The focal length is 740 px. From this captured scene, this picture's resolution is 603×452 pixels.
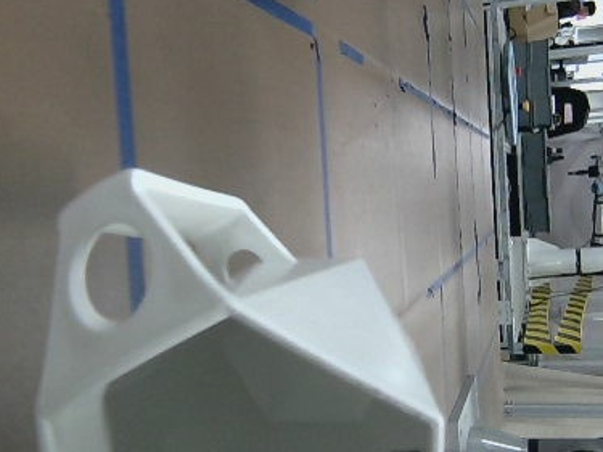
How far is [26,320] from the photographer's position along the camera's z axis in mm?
224

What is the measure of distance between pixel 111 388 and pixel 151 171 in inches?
5.46

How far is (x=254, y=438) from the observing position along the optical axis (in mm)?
209

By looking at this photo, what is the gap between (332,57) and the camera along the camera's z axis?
53.5cm

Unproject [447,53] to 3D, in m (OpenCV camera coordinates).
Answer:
(0.229, -0.270, 1.146)

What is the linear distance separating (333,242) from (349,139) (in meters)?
0.093

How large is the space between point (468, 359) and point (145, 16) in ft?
3.423

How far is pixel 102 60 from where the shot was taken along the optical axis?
0.267m

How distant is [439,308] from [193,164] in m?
0.690

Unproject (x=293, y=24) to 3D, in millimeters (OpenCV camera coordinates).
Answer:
(-5, -123, 457)

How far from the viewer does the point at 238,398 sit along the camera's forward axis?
0.718 feet

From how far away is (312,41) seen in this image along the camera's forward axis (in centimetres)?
49.5

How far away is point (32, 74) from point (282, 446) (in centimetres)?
13.2

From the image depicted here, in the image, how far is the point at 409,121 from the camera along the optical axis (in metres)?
0.806

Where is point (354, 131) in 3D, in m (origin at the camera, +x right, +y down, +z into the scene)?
(0.042, -0.075, 0.586)

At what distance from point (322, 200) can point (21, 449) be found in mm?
305

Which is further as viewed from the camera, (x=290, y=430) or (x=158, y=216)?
(x=290, y=430)

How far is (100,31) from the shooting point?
26.6cm

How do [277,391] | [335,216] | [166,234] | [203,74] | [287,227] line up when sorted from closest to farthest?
1. [166,234]
2. [277,391]
3. [203,74]
4. [287,227]
5. [335,216]

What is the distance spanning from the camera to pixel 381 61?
69.4 centimetres

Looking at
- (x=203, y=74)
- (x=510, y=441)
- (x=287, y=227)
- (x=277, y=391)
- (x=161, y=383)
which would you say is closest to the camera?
(x=161, y=383)

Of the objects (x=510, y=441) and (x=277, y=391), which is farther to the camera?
(x=510, y=441)

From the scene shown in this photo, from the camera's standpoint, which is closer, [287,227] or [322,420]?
[322,420]
